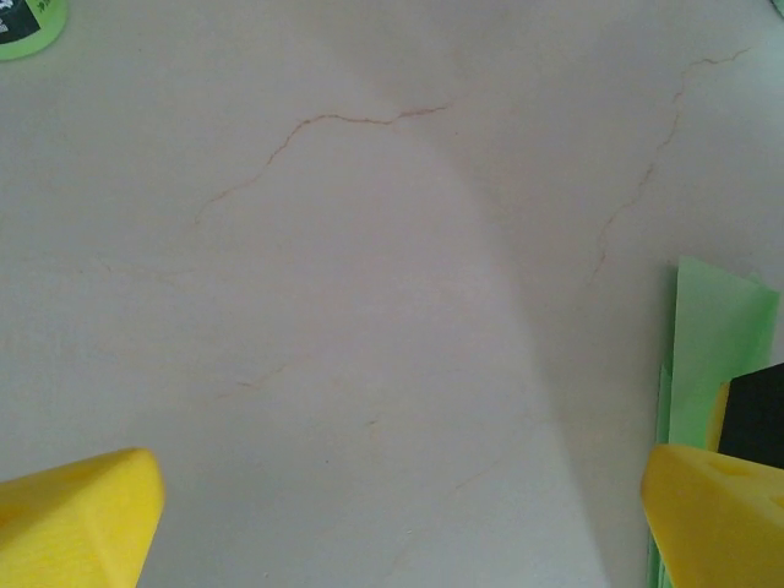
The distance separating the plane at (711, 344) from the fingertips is nine inches.
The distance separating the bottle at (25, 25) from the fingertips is eight inches.
